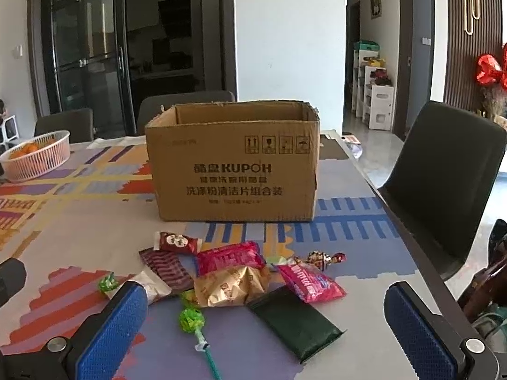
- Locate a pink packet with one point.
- (311, 283)
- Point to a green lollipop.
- (192, 320)
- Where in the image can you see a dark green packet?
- (295, 325)
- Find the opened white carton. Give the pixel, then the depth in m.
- not found
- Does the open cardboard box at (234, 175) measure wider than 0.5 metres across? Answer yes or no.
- no
